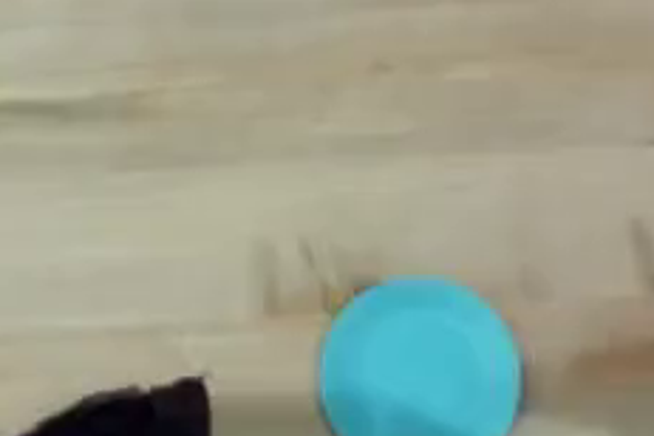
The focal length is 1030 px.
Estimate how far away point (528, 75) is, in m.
0.621
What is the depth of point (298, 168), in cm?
61.1
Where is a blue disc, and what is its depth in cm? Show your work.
Position in the image: (423, 352)
Edges: (321, 379), (522, 379)
Span in the image = 522 - 321 = 201 px
Real span ~ 11.5 cm
Distance = focal length * real span / span in the image = 1030 * 11.5 / 201 = 58.9 cm
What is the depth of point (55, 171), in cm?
60.9
